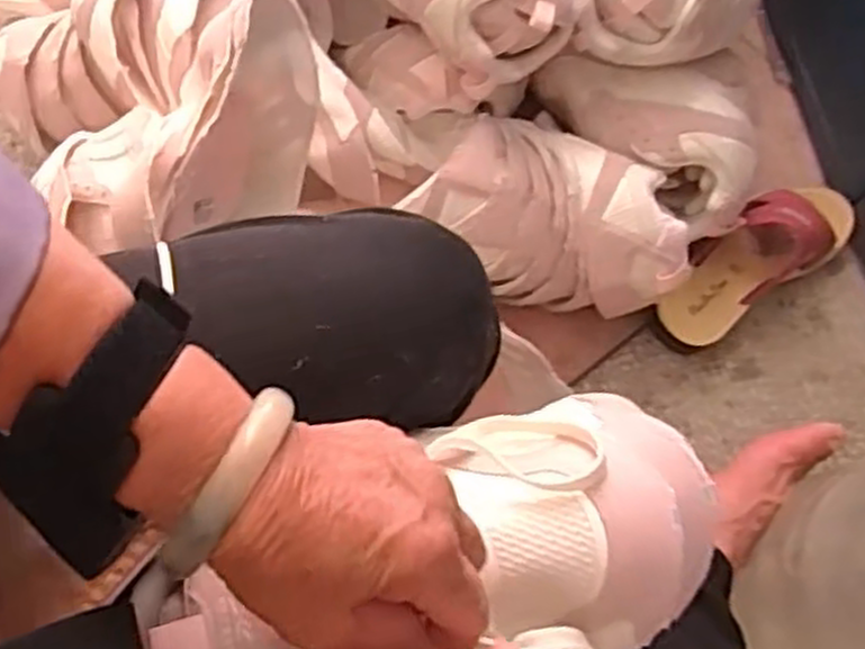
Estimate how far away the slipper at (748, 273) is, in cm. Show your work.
Edges: (658, 328), (841, 194)
Real span across the view ≈ 21.1 cm
Apparent span = √((841 − 658)² + (328 − 194)²) = 227 px
Focal length ≈ 870 px
Distance = focal length × real span / apparent span = 870 × 21.1 / 227 = 80.9 cm
